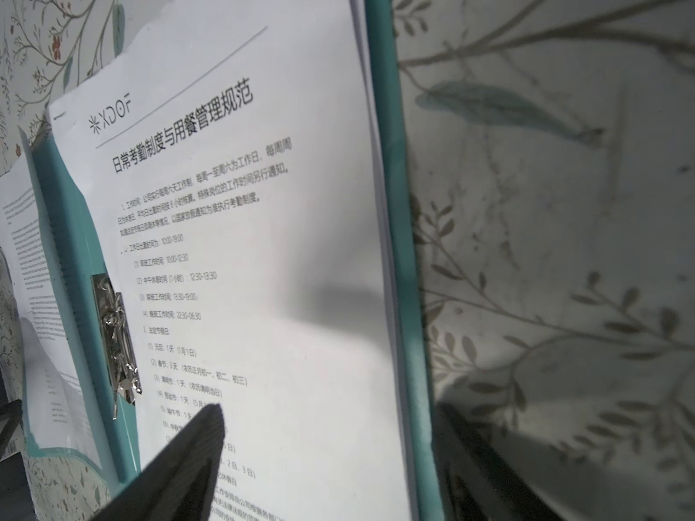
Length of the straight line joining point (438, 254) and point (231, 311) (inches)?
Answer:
3.8 inches.
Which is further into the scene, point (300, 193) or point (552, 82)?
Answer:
Point (300, 193).
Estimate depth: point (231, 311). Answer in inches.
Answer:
5.3 inches.
